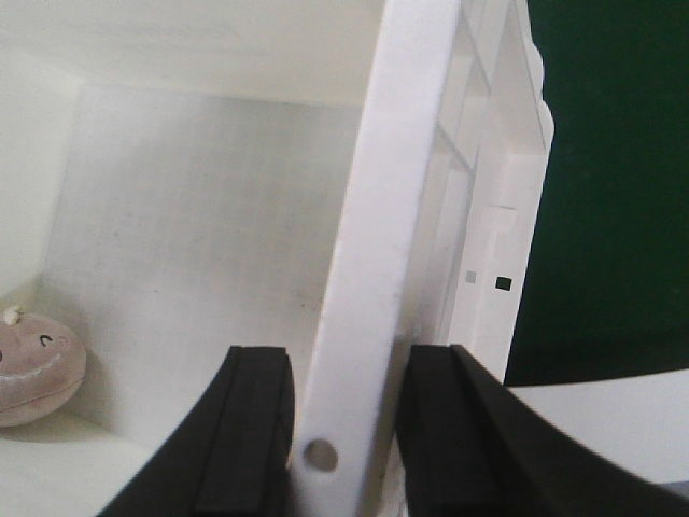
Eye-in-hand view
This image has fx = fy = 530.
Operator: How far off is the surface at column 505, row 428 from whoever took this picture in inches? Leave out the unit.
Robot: 3.2
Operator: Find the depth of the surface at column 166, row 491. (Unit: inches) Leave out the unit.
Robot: 2.7
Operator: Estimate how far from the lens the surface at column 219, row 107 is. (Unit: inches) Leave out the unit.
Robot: 15.5
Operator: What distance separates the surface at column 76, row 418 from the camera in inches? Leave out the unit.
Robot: 15.6
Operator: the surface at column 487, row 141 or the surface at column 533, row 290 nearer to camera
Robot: surface at column 487, row 141
